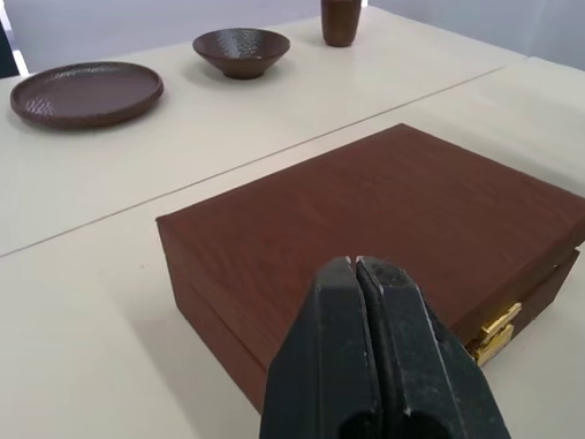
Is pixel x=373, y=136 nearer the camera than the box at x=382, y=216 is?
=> no
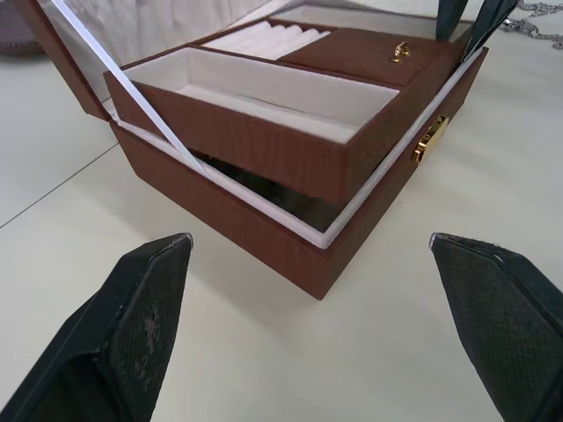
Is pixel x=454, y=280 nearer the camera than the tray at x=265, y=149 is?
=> yes
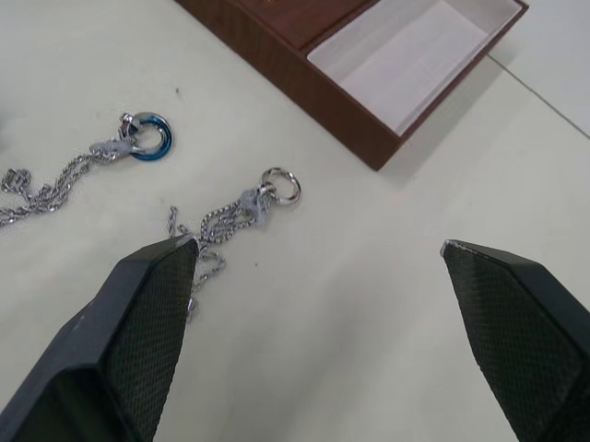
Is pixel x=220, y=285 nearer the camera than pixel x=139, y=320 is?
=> no
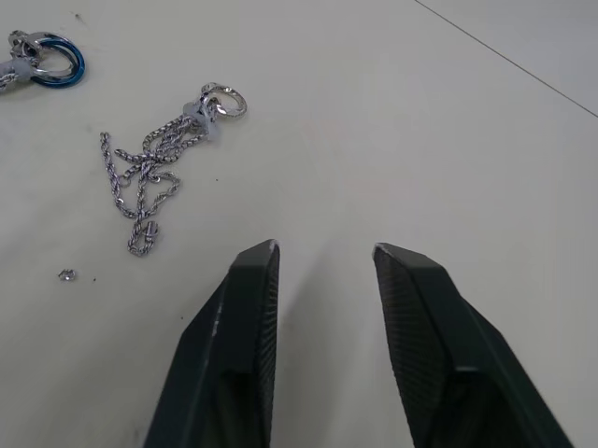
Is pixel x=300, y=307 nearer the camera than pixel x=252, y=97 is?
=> yes
